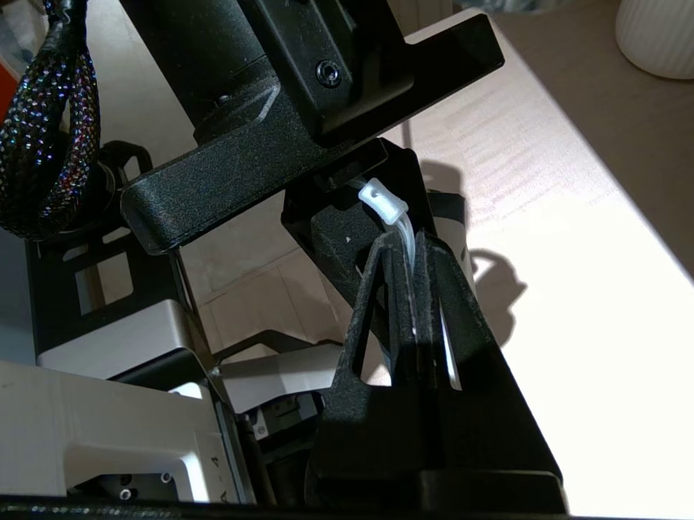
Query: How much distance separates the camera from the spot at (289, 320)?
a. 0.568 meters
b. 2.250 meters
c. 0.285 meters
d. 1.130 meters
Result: d.
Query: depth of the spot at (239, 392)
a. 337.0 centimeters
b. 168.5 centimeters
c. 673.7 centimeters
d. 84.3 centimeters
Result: d.
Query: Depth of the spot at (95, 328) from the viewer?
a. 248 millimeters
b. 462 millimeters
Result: b.
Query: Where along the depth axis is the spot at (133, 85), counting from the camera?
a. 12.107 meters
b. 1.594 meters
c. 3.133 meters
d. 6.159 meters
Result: b.
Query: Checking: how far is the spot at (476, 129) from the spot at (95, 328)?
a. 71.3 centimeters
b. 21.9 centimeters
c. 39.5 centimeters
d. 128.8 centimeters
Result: c.
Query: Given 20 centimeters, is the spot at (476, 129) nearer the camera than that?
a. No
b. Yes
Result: a.
